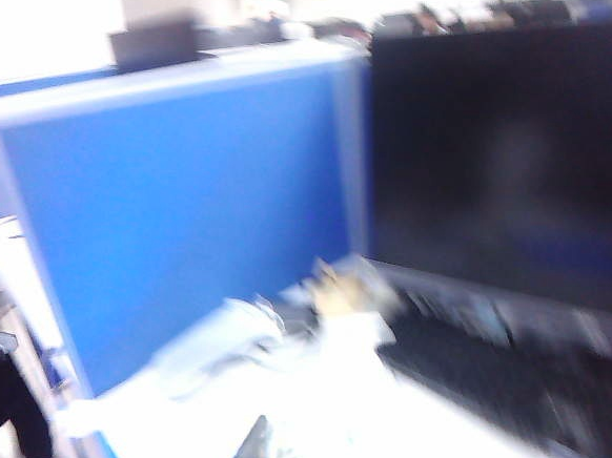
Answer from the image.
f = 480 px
Next: depth of the surface at <146, 262> minus depth of the surface at <513, 289>.
1: 16.2 centimeters 2: 27.2 centimeters

1: 16.2 centimeters

At what distance from the camera does the surface at <156, 184> appear?
1: 71.3 centimeters 2: 122.3 centimeters 3: 41.6 centimeters

1: 71.3 centimeters

Is the surface at <312, 341> more remote from the camera than the surface at <133, 187>?
1: No 2: Yes

2: Yes

How far does the surface at <122, 420> sit from the surface at <146, 262>?
1: 11.5 centimeters 2: 23.0 centimeters

2: 23.0 centimeters

